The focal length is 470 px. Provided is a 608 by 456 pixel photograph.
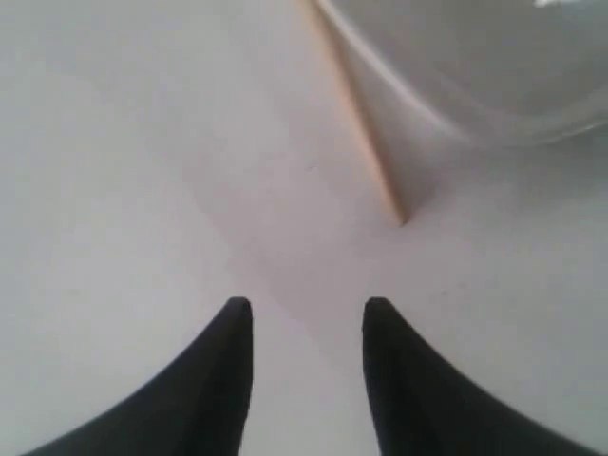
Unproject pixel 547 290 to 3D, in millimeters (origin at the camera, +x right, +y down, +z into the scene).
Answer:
(77, 26, 149)

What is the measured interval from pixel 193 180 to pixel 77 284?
0.050 m

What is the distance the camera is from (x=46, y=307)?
0.495ft

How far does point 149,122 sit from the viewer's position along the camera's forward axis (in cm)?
14.7

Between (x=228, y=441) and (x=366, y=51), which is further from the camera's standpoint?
(x=366, y=51)

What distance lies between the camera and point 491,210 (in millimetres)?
148

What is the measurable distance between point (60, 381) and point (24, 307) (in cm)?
2.7

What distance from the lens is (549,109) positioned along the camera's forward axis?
0.469 ft

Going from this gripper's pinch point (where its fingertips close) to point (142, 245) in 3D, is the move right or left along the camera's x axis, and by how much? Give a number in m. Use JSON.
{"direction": "left", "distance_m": 0.053}

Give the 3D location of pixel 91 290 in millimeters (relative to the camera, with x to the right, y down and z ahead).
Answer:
(-67, 27, 150)

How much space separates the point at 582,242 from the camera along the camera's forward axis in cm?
14.8

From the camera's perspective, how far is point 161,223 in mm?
149

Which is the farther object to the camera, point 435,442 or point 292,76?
point 292,76

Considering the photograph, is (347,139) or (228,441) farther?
(347,139)

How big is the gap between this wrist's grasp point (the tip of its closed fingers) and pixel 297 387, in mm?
42

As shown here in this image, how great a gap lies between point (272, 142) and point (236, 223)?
28 millimetres

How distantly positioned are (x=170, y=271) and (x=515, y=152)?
0.114 meters

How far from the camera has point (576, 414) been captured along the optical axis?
0.500 feet

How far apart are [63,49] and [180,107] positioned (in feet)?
0.130

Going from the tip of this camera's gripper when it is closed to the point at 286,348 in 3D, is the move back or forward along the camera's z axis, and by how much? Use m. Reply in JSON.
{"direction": "forward", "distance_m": 0.032}

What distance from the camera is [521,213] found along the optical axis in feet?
0.484

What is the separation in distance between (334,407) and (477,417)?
0.092 meters

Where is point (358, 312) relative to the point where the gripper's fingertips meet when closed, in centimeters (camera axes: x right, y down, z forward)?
(1.6, 0.2, 3.1)

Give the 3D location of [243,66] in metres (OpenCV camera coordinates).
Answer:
(-0.018, -0.044, 0.145)

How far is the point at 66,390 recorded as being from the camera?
153 mm
